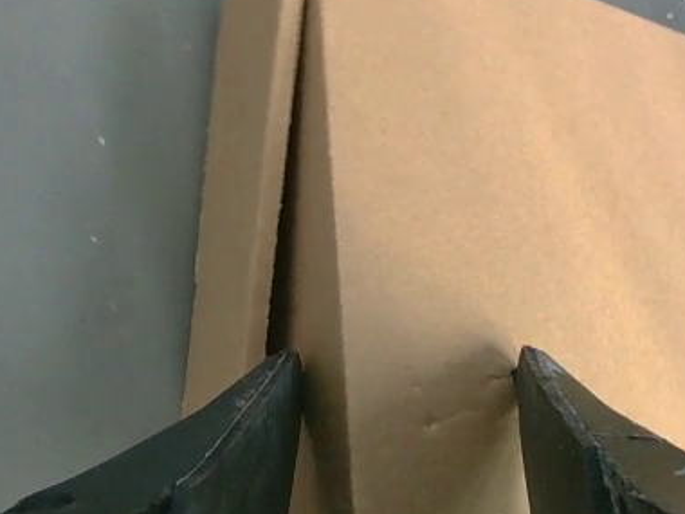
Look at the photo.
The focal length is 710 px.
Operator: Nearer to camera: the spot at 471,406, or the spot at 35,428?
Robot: The spot at 471,406.
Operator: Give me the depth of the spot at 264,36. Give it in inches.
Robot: Estimated at 6.7 inches.
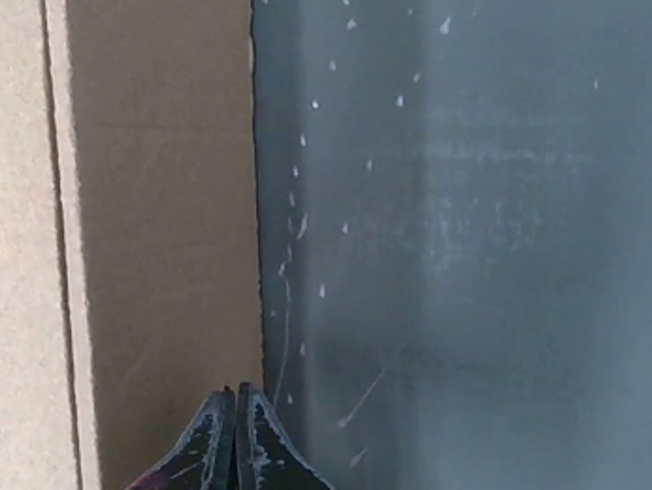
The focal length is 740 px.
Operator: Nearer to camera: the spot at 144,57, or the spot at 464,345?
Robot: The spot at 144,57.
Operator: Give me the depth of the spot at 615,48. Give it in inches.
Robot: Estimated at 5.6 inches.
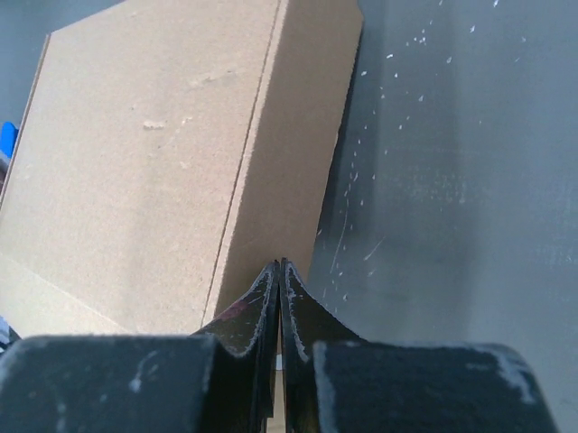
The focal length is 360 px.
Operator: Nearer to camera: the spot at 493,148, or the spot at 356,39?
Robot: The spot at 493,148.
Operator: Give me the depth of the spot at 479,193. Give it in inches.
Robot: Estimated at 6.5 inches.
